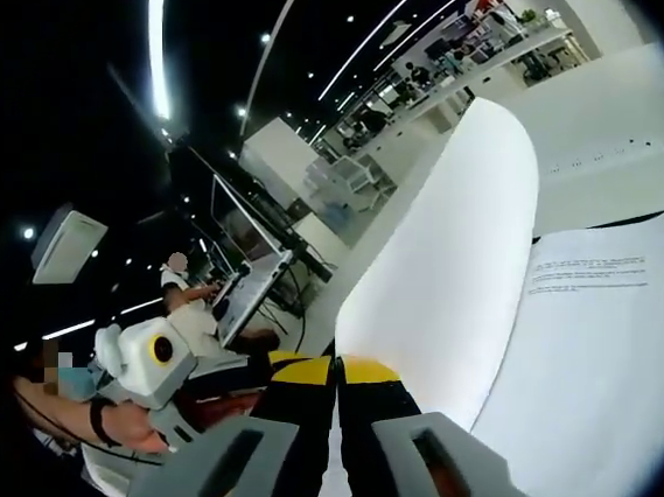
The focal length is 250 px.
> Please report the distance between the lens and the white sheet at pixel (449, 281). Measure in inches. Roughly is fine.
around 4 inches
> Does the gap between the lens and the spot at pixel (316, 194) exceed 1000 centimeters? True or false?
false
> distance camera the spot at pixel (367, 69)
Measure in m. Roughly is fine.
around 4.32 meters
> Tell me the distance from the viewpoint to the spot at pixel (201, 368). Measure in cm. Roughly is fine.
around 20 centimeters
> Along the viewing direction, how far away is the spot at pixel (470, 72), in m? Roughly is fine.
around 1.82 meters
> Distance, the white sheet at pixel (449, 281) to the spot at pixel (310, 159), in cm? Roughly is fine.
around 470 centimeters
